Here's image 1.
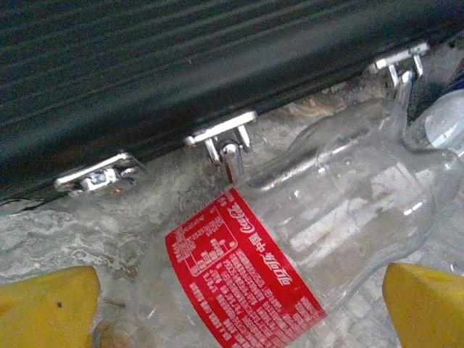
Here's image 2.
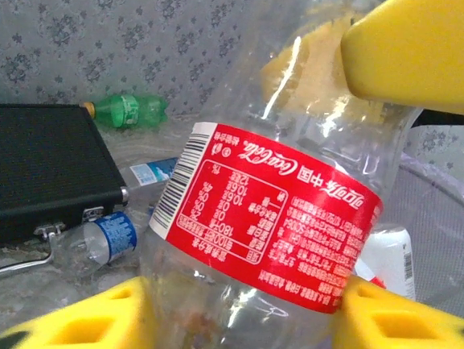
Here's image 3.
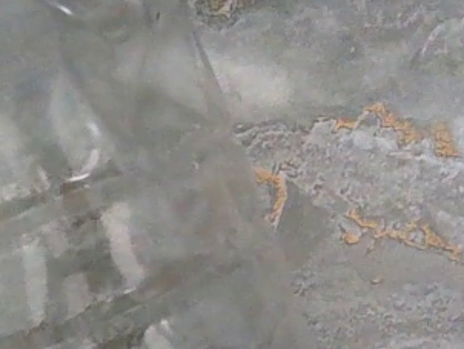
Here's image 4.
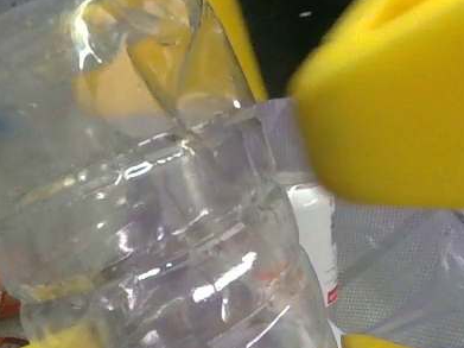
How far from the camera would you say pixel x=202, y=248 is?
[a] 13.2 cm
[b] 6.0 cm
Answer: [b]
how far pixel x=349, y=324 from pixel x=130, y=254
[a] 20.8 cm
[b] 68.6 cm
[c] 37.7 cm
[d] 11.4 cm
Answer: [c]
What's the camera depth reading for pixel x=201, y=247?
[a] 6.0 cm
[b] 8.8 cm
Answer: [a]
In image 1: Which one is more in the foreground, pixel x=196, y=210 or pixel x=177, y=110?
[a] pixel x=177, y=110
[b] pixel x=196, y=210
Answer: [a]
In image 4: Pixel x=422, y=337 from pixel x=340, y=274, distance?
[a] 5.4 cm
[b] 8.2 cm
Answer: [b]
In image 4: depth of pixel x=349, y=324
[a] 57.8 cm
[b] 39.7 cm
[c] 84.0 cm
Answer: [b]
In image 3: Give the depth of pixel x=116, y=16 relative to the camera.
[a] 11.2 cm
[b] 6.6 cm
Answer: [a]
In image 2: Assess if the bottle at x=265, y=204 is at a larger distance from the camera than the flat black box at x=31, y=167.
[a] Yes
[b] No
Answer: [b]
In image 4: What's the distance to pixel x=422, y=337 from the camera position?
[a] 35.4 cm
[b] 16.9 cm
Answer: [a]
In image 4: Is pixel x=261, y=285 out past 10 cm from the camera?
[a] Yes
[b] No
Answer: [b]
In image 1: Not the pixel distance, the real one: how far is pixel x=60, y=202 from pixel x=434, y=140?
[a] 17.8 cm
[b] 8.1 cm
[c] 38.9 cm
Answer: [a]
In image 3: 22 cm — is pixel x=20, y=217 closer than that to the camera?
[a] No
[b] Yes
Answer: [b]
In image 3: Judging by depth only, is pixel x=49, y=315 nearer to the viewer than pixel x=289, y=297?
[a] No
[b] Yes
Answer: [b]
